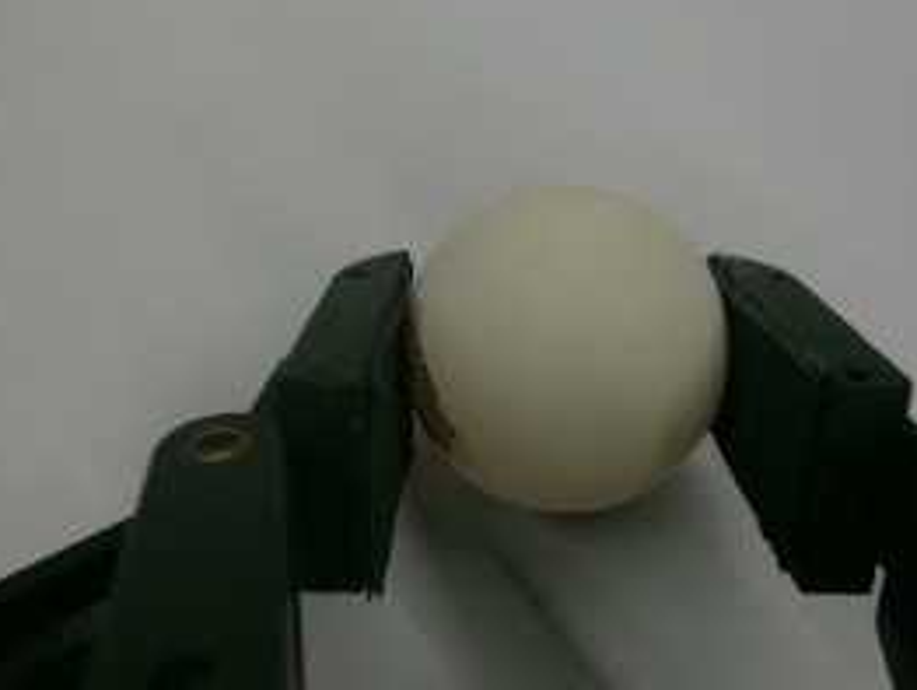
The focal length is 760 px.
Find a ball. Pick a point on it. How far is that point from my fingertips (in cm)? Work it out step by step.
Where the fingertips would meet: pixel (556, 313), depth: about 11.2 cm
Ball: pixel (568, 348), depth: about 7.2 cm
Ahead = object depth - fingertip depth = 7.2 - 11.2 = -4.0 cm
Right of the fingertips: about -0.2 cm
Down from the fingertips: about 0.1 cm
Distance = sqrt(ahead^2 + right^2 + down^2) = sqrt((-4.0)^2 + (-0.2)^2 + 0.1^2) = 4.0 cm
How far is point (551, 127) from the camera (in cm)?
13.7
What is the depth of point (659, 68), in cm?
14.6
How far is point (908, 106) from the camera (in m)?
0.148
